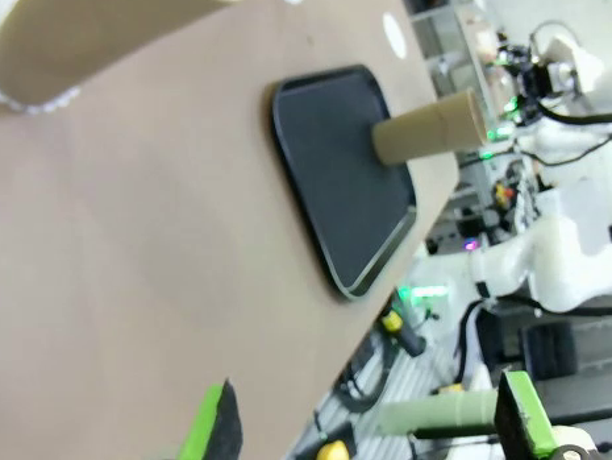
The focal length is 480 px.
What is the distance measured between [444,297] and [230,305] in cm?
74.7

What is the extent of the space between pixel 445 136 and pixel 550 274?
45.0 cm

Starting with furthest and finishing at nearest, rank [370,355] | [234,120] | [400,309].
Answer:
[400,309] > [370,355] > [234,120]

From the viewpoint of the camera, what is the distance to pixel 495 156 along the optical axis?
222.3 centimetres

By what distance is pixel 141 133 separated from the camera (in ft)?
1.116

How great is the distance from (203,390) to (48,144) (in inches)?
8.00

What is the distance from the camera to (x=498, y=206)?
2.307 meters

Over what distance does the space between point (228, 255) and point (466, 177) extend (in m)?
2.207

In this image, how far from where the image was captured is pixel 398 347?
3.177 ft

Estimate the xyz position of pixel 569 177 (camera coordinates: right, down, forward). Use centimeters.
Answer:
(166.8, -33.7, 274.3)

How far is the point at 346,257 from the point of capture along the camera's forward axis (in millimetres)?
564

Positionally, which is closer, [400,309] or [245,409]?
[245,409]

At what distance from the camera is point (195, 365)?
0.340 m

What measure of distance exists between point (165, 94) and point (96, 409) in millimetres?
241

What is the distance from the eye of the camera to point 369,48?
2.583 feet

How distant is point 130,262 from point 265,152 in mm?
203

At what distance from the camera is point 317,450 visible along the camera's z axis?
680 millimetres

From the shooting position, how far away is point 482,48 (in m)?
2.109

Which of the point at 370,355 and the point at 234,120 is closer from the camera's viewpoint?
the point at 234,120

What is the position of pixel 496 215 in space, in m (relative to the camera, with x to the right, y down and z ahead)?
(0.994, -0.076, 2.387)

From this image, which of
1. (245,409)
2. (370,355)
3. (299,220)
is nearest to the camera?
(245,409)

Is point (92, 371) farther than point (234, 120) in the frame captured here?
No

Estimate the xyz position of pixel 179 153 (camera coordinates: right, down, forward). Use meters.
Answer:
(-0.100, -0.060, 0.371)
